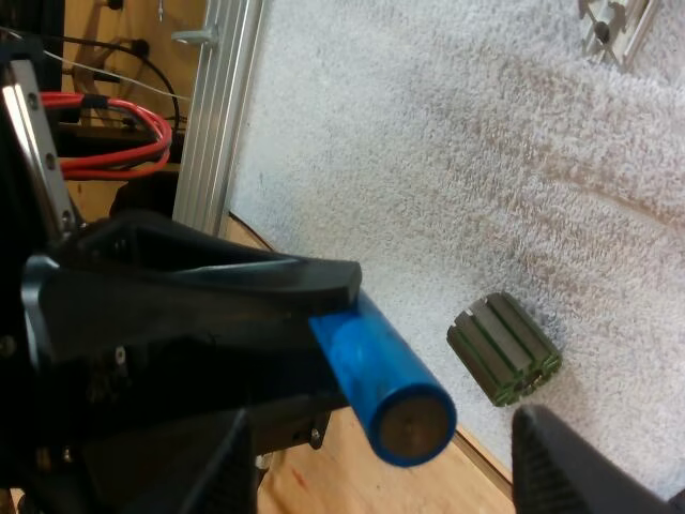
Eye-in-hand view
<question>From this vantage point, how far off is the spot at pixel (269, 100) in meters? A rough figure will do.</question>
<answer>0.53m</answer>
<question>From this vantage point, how far off is the spot at pixel (142, 38) in meters? A rough figure will do.</question>
<answer>2.63m</answer>
<question>From this vantage point, how far off is the spot at pixel (599, 127) in meters? A rough figure will do.</question>
<answer>0.30m</answer>
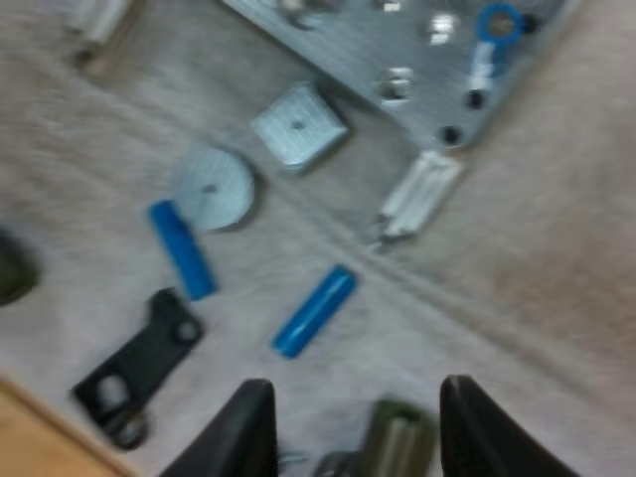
<question>From this vantage point, how far off is the spot at pixel (327, 306) in meters? A rough figure will do.</question>
<answer>0.36m</answer>
<question>From this vantage point, how far off is the spot at pixel (160, 183) in meters? A rough figure will do.</question>
<answer>0.39m</answer>
<question>From this vantage point, how far off is the spot at pixel (171, 317) in meters? A rough figure will do.</question>
<answer>0.38m</answer>
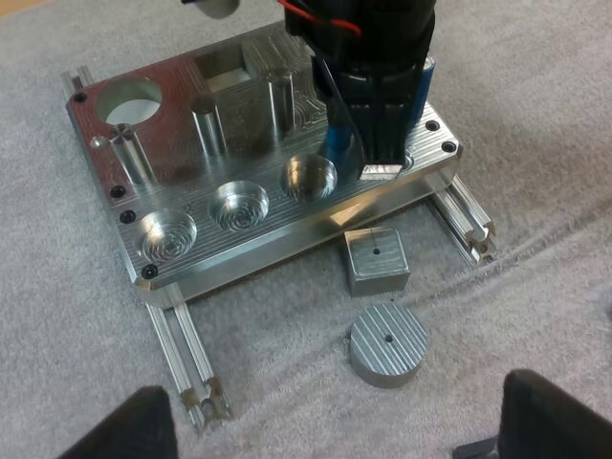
<question>From this vantage point, how far off is the spot at pixel (264, 335) in meters? A rough figure will do.</question>
<answer>0.41m</answer>
<question>From this vantage point, how far off is the spot at pixel (14, 85) in meters? A rough figure will do.</question>
<answer>0.53m</answer>
<question>From this vantage point, how far off is the spot at pixel (278, 421) in meters? A rough figure will do.</question>
<answer>0.38m</answer>
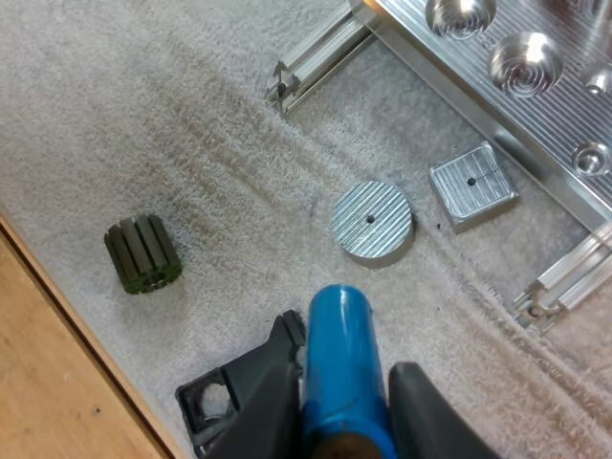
<question>From this vantage point, how far off is the spot at pixel (302, 160) in meters? A rough figure will do.</question>
<answer>0.41m</answer>
<question>From this vantage point, how far off is the spot at pixel (407, 399) in meters? A rough figure will do.</question>
<answer>0.09m</answer>
<question>From this vantage point, how far off is the spot at pixel (24, 186) in meters? A rough figure will do.</question>
<answer>0.46m</answer>
